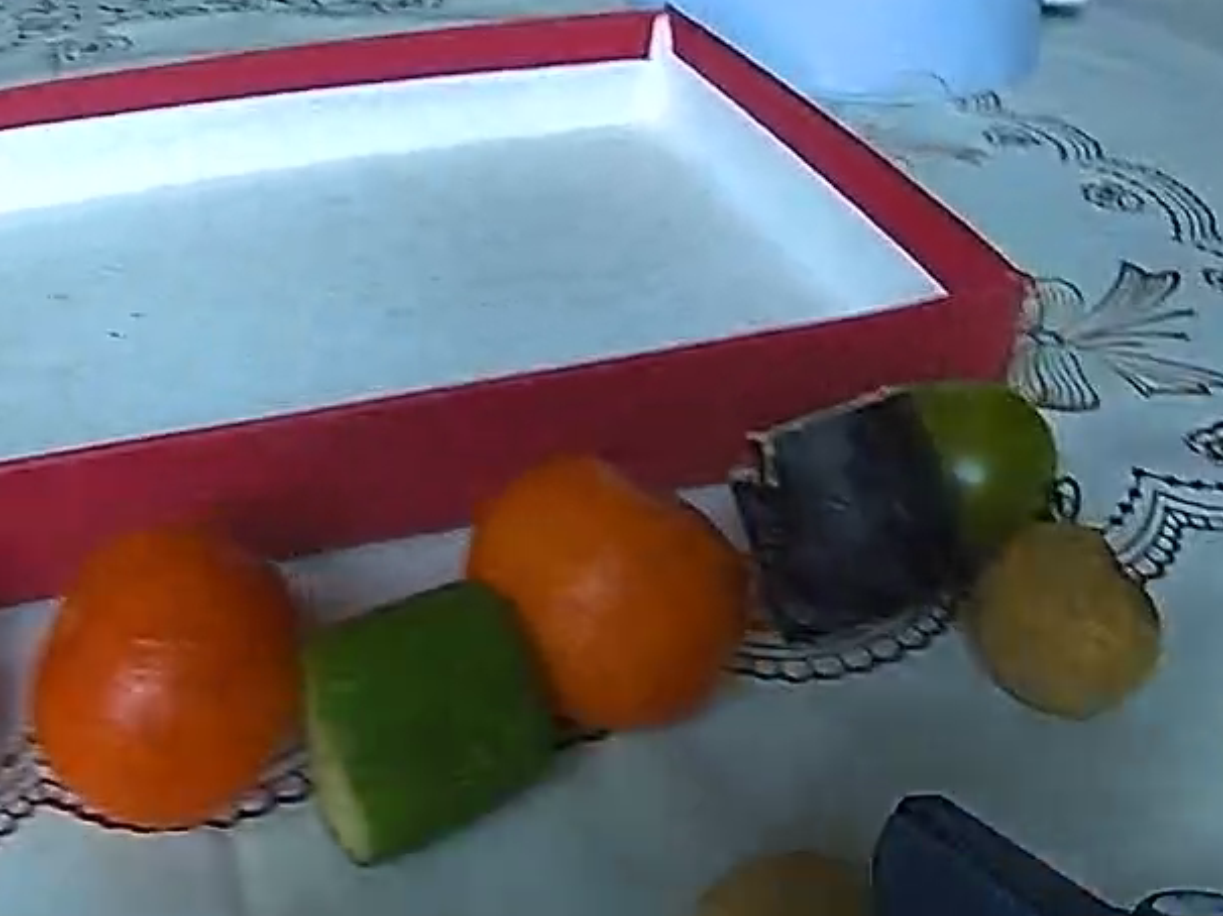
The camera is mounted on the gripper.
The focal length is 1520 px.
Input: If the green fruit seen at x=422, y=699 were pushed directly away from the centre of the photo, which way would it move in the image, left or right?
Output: Left.
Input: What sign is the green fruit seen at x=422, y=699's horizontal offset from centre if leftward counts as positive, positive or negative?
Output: Positive.
